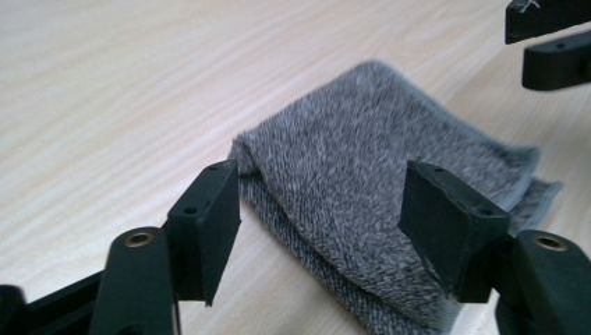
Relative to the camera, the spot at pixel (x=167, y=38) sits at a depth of 0.27 meters.
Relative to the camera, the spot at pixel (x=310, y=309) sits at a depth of 0.15 meters.
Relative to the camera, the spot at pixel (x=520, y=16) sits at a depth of 0.16 meters.
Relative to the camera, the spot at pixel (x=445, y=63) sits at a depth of 0.27 meters.
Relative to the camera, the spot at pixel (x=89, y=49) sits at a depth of 0.25 meters.
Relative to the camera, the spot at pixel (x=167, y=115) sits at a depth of 0.21 meters.
